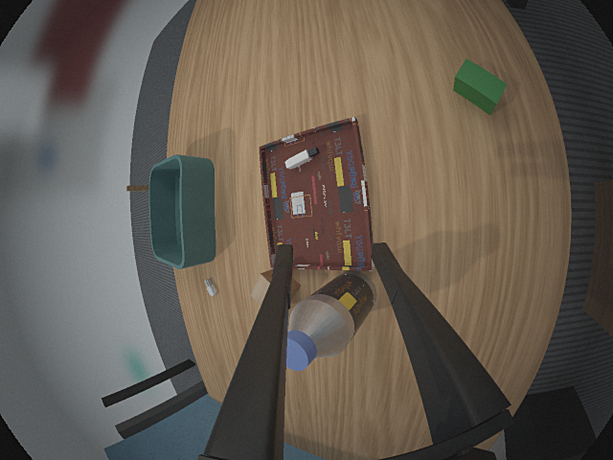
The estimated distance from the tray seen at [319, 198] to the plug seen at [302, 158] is 2.1 inches.
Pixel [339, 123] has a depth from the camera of 9.3 inches.
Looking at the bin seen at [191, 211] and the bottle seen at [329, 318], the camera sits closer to the bottle.
